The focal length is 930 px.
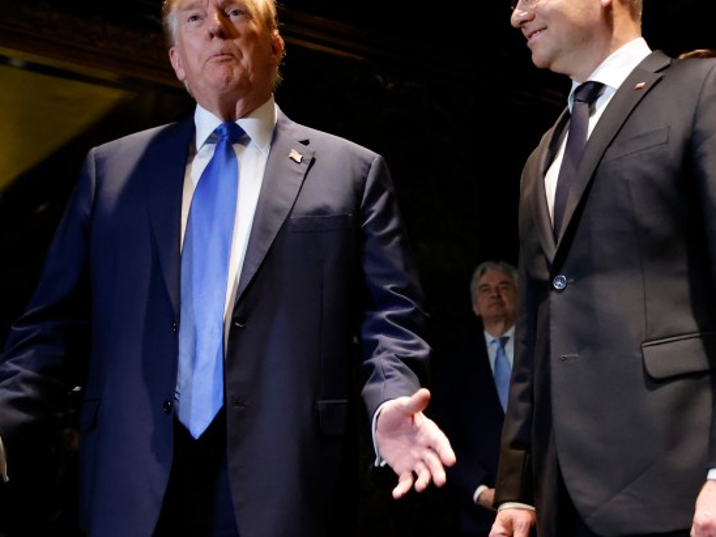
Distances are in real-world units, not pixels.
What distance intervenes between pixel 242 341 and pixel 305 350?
0.11m

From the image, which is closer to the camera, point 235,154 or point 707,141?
point 707,141

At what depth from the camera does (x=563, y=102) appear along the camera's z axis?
4.98 metres

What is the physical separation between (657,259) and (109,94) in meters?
3.18

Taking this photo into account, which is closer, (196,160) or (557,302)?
(557,302)

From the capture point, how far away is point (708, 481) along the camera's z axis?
125 centimetres

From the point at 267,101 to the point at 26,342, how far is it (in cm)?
65

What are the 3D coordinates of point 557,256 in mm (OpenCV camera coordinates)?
(335, -20, 1539)

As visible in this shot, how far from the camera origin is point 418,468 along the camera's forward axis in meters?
1.45

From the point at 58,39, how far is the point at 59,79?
242mm

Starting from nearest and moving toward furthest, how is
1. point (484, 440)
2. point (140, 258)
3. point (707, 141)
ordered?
point (707, 141) → point (140, 258) → point (484, 440)

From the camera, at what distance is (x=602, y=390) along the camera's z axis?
1406mm

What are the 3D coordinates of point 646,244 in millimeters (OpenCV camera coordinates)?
(458, -37, 1445)

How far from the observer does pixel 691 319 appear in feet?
4.55

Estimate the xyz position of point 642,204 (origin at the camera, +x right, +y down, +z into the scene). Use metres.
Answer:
(0.46, -0.10, 1.46)

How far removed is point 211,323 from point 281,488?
32 cm

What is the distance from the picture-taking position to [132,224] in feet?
5.69

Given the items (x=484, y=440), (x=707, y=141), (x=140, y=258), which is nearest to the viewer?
(x=707, y=141)

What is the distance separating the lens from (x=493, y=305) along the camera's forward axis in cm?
404

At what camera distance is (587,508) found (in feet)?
4.45

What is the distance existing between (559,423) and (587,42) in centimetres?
77

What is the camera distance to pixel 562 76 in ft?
15.8

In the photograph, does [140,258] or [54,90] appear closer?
[140,258]
